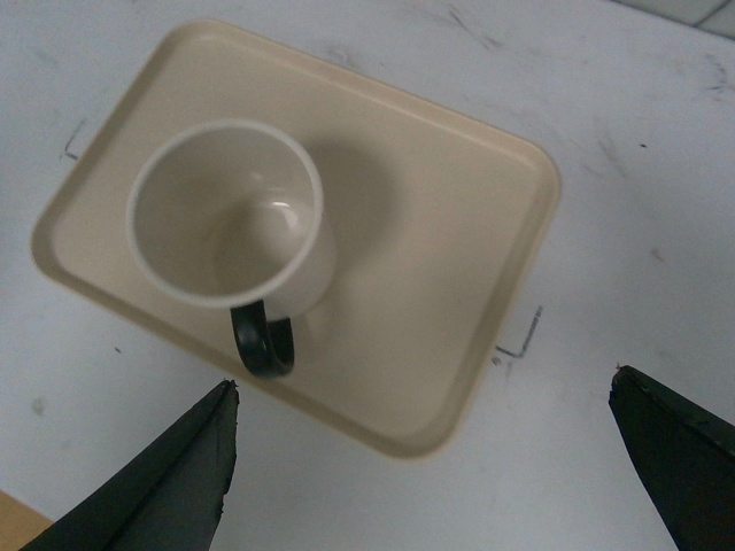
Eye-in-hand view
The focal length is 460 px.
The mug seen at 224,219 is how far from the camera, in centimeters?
30.1 cm
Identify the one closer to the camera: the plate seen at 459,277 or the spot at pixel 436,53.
the plate seen at 459,277
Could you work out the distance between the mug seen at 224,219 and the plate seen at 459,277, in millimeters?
158 mm
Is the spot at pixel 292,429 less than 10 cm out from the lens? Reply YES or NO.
NO
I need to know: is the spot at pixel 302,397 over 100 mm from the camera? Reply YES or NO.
YES
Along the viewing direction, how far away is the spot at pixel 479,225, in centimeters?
30.3 cm
